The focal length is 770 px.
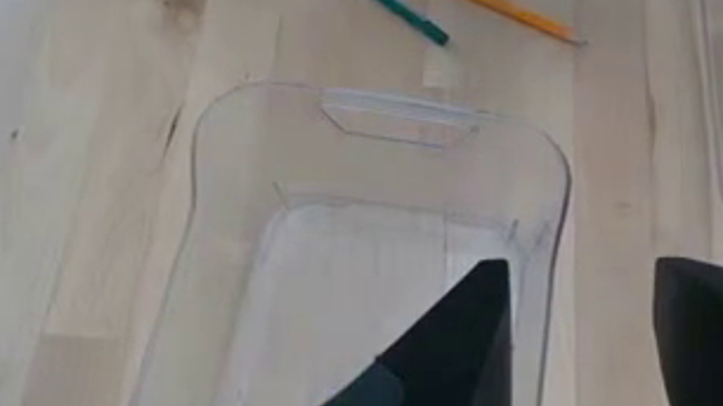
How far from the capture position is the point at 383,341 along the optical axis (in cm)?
42.2

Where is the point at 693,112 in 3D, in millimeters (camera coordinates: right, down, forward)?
(209, -57, 456)

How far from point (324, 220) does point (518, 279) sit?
0.377 ft

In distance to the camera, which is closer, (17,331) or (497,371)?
(497,371)

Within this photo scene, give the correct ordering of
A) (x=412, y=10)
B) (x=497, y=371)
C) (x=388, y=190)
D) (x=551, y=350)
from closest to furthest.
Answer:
1. (x=497, y=371)
2. (x=551, y=350)
3. (x=388, y=190)
4. (x=412, y=10)

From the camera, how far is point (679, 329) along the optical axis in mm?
90

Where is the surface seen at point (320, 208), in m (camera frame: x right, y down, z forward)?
(-0.022, 0.003, 0.455)

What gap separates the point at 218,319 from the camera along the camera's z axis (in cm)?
43.6

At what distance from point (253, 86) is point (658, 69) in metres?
0.25

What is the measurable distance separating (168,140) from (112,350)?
123 millimetres

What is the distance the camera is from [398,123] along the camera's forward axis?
47.0 centimetres

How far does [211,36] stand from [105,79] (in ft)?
0.22

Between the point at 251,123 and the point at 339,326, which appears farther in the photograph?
the point at 251,123

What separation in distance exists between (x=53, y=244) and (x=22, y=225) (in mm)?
22

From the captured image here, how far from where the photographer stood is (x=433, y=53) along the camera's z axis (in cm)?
48.7

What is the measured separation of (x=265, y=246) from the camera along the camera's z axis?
17.68 inches

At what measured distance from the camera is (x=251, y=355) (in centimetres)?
42.7

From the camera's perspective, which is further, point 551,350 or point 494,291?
point 551,350

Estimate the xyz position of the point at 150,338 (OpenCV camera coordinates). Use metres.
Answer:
(-0.108, 0.071, 0.436)

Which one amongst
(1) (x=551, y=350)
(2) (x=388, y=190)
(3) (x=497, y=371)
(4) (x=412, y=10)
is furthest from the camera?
(4) (x=412, y=10)

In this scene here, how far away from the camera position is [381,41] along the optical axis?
0.49 metres

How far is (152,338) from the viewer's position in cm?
43.5

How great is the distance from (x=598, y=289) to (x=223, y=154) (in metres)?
0.23
